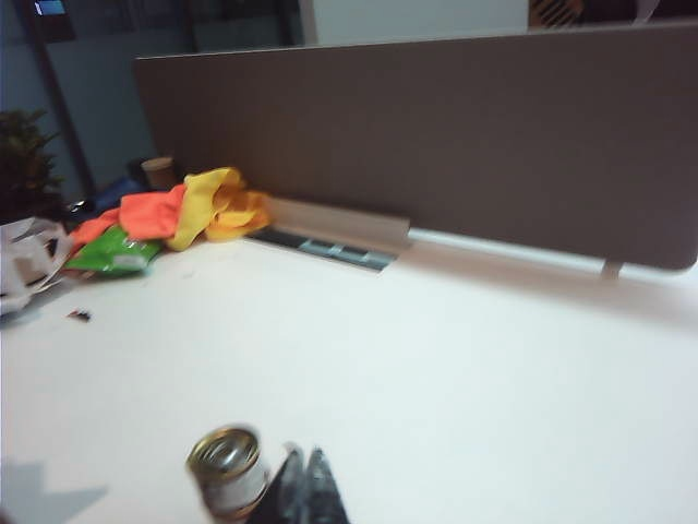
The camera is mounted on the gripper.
Query: Quick check: how far is pixel x=291, y=280 from the green packet seen at x=115, y=254? (Unit: millimetres)
Result: 340 mm
Query: Quick check: how far is pixel x=232, y=285 from pixel x=395, y=203? (Unit: millimetres)
Result: 318 mm
Query: Quick check: how far is pixel x=620, y=204 from pixel x=134, y=49? (Unit: millimetres)
Result: 3479 mm
Query: Quick check: how far is pixel x=632, y=185 from pixel x=578, y=357? (Unit: millimetres)
Result: 237 mm
Query: The green packet seen at x=115, y=254 — depth? (Unit: millimetres)
Result: 907 mm
